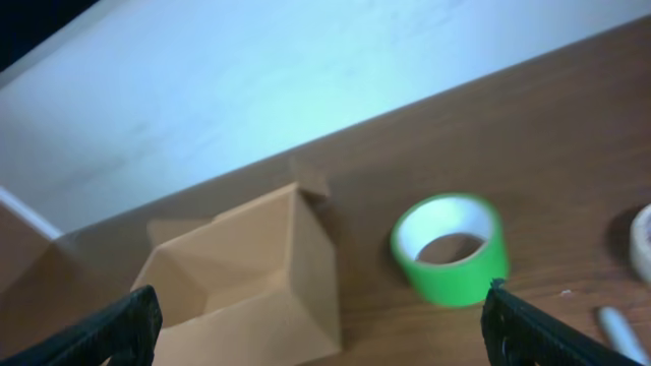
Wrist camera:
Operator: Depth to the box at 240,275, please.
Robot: Around 419 millimetres
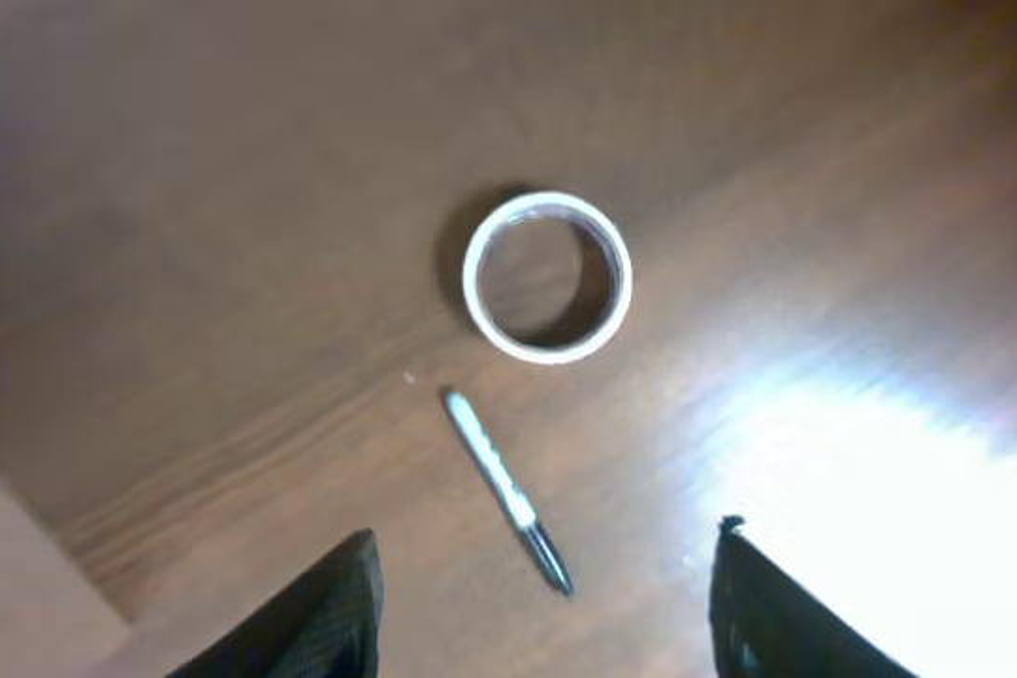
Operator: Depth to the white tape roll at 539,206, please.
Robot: Around 337 millimetres
